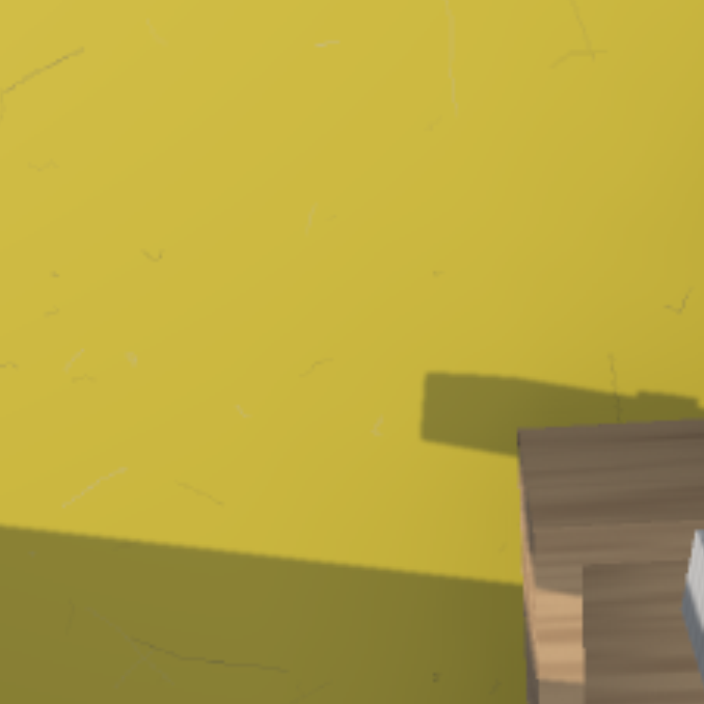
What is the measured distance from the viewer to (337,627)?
0.208m

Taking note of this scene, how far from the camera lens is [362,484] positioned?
0.642 feet

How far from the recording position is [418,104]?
0.553 ft

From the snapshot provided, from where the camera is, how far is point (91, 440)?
19.3 cm

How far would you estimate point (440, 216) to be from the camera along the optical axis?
176 millimetres
